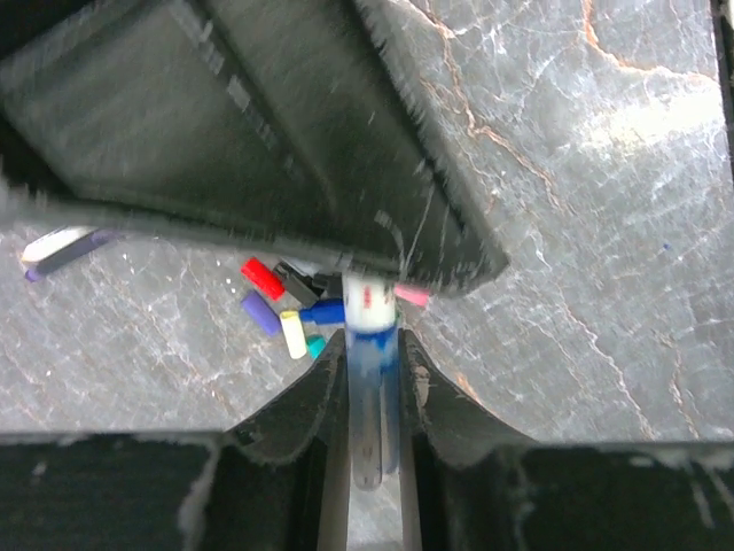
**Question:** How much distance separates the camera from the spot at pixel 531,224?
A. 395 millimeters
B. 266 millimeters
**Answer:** B

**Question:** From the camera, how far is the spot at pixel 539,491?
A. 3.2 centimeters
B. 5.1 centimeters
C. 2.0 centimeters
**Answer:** A

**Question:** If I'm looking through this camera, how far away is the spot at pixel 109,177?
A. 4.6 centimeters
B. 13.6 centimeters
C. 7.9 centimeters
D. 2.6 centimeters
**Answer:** C

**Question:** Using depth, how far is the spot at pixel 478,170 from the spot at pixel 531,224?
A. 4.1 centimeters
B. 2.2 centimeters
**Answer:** A

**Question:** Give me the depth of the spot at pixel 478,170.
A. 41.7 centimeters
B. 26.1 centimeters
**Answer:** B

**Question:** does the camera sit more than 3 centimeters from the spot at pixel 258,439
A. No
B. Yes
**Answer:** B

